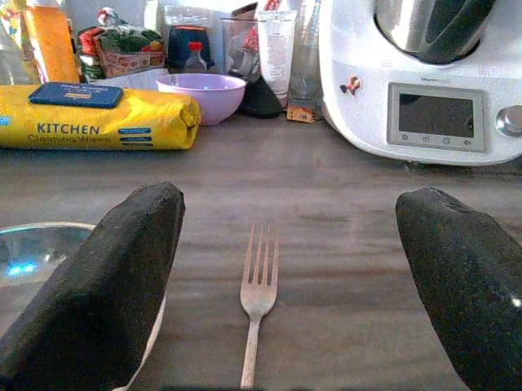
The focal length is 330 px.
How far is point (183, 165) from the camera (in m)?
0.37
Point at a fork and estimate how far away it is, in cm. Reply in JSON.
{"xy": [256, 301], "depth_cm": 19.8}
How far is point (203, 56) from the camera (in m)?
0.58
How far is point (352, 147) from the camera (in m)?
0.46
